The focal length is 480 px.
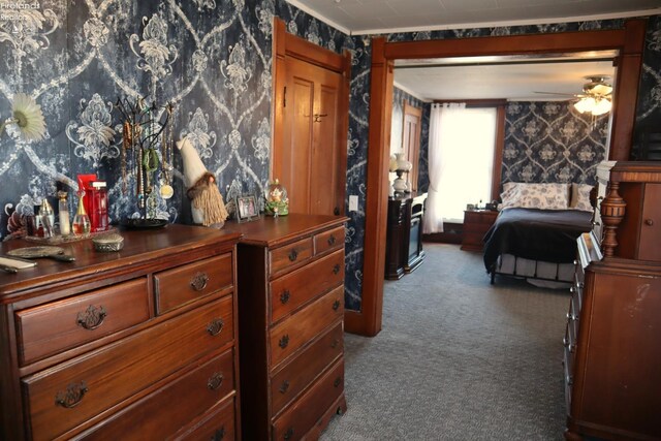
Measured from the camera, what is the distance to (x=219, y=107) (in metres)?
2.46

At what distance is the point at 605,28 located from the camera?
121 inches

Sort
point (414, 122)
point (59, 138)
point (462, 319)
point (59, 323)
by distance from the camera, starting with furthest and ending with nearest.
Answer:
1. point (414, 122)
2. point (462, 319)
3. point (59, 138)
4. point (59, 323)

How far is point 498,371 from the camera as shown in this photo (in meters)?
3.33

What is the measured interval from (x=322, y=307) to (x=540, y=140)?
6343 millimetres

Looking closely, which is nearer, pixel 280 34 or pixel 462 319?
pixel 280 34

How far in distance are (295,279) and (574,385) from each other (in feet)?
5.05

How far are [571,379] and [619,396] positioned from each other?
0.24 m

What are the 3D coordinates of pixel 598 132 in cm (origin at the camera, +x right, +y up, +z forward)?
(404, 132, 727)

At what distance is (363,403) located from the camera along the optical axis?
2.88 metres

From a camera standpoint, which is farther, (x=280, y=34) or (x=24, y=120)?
(x=280, y=34)

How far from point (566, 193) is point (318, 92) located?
5054 millimetres

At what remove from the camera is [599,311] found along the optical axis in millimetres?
2357

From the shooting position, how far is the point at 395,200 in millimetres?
5602

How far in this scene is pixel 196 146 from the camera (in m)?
2.34

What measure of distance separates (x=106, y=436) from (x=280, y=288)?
879 mm

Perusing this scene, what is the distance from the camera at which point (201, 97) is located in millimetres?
2332

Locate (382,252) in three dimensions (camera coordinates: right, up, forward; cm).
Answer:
(43, -26, 397)

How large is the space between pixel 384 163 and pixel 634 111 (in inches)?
66.8

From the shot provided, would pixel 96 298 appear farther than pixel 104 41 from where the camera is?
No

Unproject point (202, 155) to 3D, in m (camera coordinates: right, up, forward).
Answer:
(-0.63, 0.32, 2.39)

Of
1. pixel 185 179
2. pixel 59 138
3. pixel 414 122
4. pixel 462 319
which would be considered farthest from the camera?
pixel 414 122

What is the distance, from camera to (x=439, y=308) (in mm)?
4680
